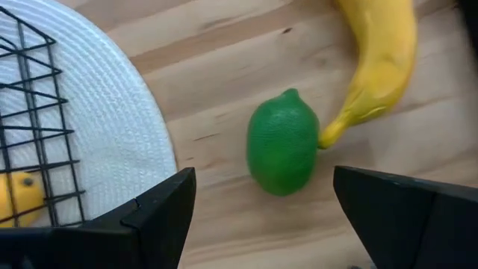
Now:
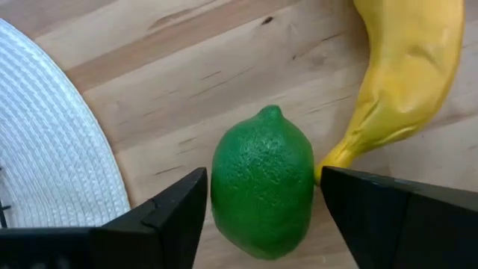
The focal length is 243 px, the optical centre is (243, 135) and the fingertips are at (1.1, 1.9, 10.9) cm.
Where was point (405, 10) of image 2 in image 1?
[382, 30]
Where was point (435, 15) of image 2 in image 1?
[400, 35]
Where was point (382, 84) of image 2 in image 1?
[365, 78]
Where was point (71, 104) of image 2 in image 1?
[133, 83]
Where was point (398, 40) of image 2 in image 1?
[377, 50]
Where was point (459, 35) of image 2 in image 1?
[414, 49]
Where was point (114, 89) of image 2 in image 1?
[168, 73]
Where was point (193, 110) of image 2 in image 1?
[227, 93]
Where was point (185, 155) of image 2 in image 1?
[220, 126]
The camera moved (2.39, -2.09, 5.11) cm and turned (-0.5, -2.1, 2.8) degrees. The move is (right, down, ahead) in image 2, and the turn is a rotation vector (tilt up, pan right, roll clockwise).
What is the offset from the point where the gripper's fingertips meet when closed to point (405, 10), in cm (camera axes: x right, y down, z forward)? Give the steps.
Same point in image 1: (382, 30)
Lens distortion: small
Corrected for the turn = (382, 30) rotated by (0.5, 2.1, -2.8) degrees = (389, 18)
Parallax in x = 389 - 405 = -16 px
Pixels from centre = 389 - 243 = 146 px
Depth = (focal length × move right - pixels from centre × move ahead) / parallax = (243 × 2.39 - 146 × 5.11) / (-16) = (580.77 - 746.06) / (-16) = -165.29 / (-16) = 10.3 cm
Right of the camera = (x - centre x) × depth / focal length = (405 - 243) × 10.3 / 243 = 6.9 cm
Down from the camera = (y - centre y) × depth / focal length = (10 - 135) × 10.3 / 243 = -5.3 cm
Offset = (right, down, depth) - fingertips = (6.9, -5.3, 10.3) - (1.1, 1.9, 10.9) = (5.8, -7.2, -0.6) cm
Between the fingers? no
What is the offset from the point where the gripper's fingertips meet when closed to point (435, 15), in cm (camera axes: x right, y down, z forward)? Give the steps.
Same point in image 1: (400, 35)
Lens distortion: small
Corrected for the turn = (400, 35) rotated by (0.5, 2.1, -2.8) degrees = (408, 22)
Parallax in x = 408 - 435 = -27 px
Pixels from centre = 408 - 243 = 165 px
Depth = (focal length × move right - pixels from centre × move ahead) / parallax = (243 × 2.39 - 165 × 5.11) / (-27) = (580.77 - 843.15) / (-27) = -262.38 / (-27) = 9.7 cm
Right of the camera = (x - centre x) × depth / focal length = (435 - 243) × 9.7 / 243 = 7.7 cm
Down from the camera = (y - centre y) × depth / focal length = (15 - 135) × 9.7 / 243 = -4.8 cm
Offset = (right, down, depth) - fingertips = (7.7, -4.8, 9.7) - (1.1, 1.9, 10.9) = (6.6, -6.7, -1.2) cm
Between the fingers? no
